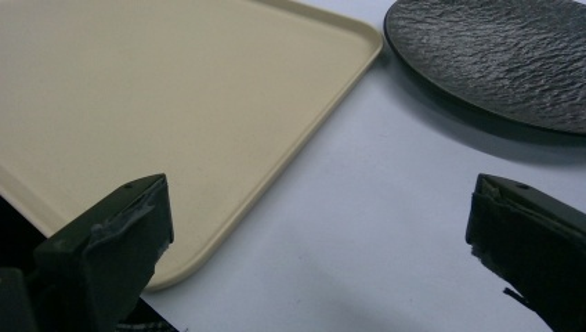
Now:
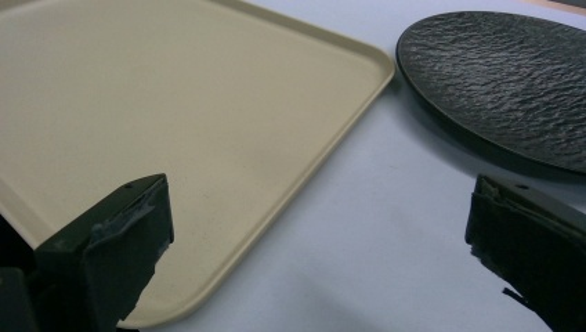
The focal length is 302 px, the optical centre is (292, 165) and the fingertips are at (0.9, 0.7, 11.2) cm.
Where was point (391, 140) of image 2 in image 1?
[380, 110]
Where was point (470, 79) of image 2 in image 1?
[458, 50]
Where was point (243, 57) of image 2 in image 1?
[232, 37]
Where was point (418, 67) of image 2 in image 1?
[406, 39]
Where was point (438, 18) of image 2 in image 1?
out of view
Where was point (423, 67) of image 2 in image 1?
[411, 39]
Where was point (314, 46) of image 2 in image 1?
[302, 24]
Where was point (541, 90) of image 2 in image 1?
[527, 59]
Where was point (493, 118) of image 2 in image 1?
[480, 86]
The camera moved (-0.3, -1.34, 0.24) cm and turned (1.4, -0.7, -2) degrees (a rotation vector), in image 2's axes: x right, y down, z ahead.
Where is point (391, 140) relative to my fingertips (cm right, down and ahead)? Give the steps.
In image 1: (380, 110)
Lens distortion: small
With the camera's turn undone = (380, 110) rotated by (-1.4, 0.7, 2) degrees = (385, 121)
Parallax in y = 121 - 140 = -19 px
Pixels from centre = 121 - 165 = -44 px
Depth = (focal length * move down - pixels from centre * move ahead) / parallax = (302 * (-1.34) - (-44) * 0.24) / (-19) = (-404.68 - (-10.56)) / (-19) = -394.12 / (-19) = 20.7 cm
Right of the camera = (x - centre x) * depth / focal length = (391 - 292) * 20.7 / 302 = 6.8 cm
Down from the camera = (y - centre y) * depth / focal length = (140 - 165) * 20.7 / 302 = -1.7 cm
From the fingertips = (right, down, depth) - fingertips = (6.8, -1.7, 20.7) - (0.9, 0.7, 11.2) = (5.9, -2.4, 9.5) cm
Is that point where the fingertips would close? no
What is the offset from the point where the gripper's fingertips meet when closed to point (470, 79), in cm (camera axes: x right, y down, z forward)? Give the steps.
In image 1: (458, 50)
Lens distortion: small
With the camera's turn undone = (458, 50) rotated by (-1.4, 0.7, 2) degrees = (465, 64)
Parallax in y = 64 - 79 = -15 px
Pixels from centre = 64 - 165 = -101 px
Depth = (focal length * move down - pixels from centre * move ahead) / parallax = (302 * (-1.34) - (-101) * 0.24) / (-15) = (-404.68 - (-24.24)) / (-15) = -380.44 / (-15) = 25.4 cm
Right of the camera: about 15.2 cm
Down from the camera: about -7.3 cm
From the fingertips = (right, down, depth) - fingertips = (15.2, -7.3, 25.4) - (0.9, 0.7, 11.2) = (14.3, -8.0, 14.2) cm
Is that point where the fingertips would close? no
